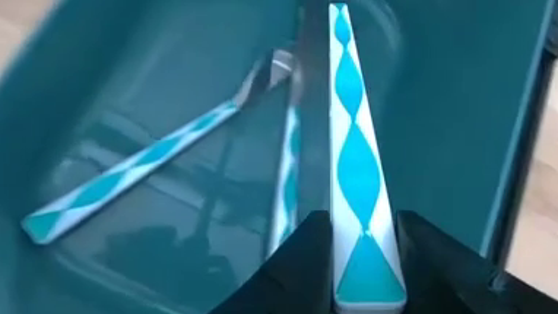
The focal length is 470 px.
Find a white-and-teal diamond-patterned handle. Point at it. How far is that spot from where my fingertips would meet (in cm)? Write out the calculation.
Where the fingertips would meet: at (361, 228), depth ≈ 10.9 cm
White-and-teal diamond-patterned handle: at (54, 219), depth ≈ 22.6 cm
Ahead = object depth - fingertip depth = 22.6 - 10.9 = 11.7 cm
Right of the fingertips ≈ -13.6 cm
Down from the fingertips ≈ 1.6 cm
Distance = √(ahead² + right² + down²) = √(11.7² + (-13.6)² + 1.6²) = 18.0 cm
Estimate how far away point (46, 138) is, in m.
0.22
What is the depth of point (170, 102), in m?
0.26
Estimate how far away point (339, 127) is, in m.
0.12
